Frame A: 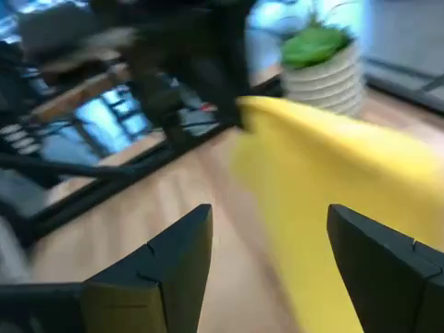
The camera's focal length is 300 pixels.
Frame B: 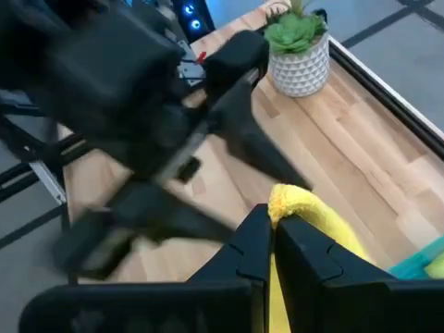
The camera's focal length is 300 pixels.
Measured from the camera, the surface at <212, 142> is seventy centimetres away.
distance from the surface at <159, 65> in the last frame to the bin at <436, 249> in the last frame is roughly forty-five centimetres
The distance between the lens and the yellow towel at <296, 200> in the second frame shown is ten centimetres.
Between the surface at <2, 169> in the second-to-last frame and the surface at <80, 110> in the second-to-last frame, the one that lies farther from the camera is the surface at <80, 110> in the second-to-last frame.
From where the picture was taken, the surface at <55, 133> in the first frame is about one hundred sixty-three centimetres away.
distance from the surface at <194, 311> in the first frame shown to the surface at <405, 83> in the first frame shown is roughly two hundred twenty-six centimetres
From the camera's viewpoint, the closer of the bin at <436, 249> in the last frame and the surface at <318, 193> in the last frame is the bin at <436, 249> in the last frame.
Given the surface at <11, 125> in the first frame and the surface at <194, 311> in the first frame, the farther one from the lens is the surface at <11, 125> in the first frame.
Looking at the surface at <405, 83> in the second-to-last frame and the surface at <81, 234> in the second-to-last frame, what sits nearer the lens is the surface at <81, 234> in the second-to-last frame.
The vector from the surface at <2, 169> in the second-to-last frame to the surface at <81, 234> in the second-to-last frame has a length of eighteen centimetres.
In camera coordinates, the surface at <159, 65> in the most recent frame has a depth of fifteen centimetres.
